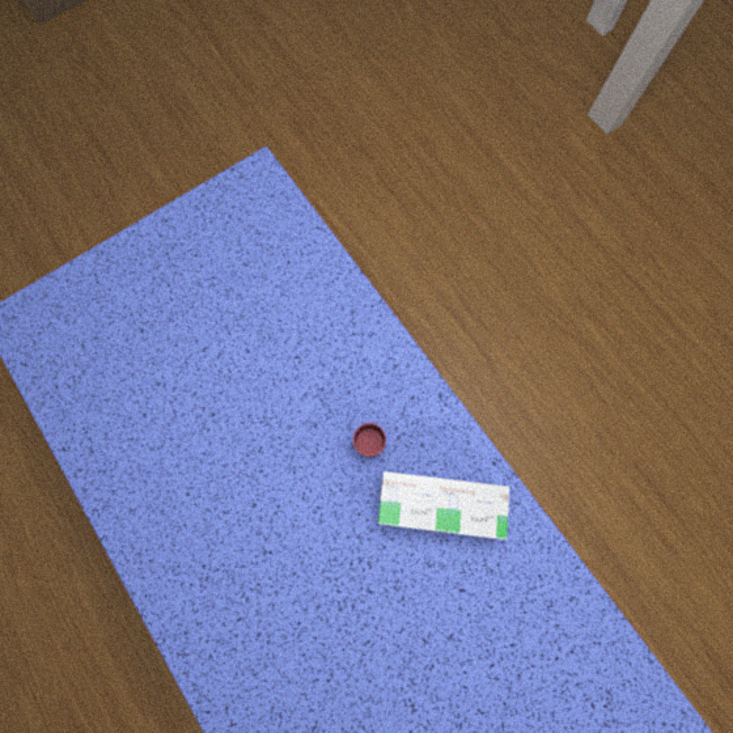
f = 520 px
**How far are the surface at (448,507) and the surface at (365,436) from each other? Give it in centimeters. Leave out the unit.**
20.9

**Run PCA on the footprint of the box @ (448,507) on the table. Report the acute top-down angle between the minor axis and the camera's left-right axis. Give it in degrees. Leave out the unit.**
82

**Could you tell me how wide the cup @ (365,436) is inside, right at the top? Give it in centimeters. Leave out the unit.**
5.7

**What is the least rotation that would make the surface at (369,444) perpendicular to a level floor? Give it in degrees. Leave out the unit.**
90

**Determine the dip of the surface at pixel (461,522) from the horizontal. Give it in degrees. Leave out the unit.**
0

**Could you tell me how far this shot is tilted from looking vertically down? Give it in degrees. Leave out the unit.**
15

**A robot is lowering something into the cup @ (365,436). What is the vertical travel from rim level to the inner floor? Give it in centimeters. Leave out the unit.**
5.8

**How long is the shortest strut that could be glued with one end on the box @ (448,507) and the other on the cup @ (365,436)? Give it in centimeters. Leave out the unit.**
3.4

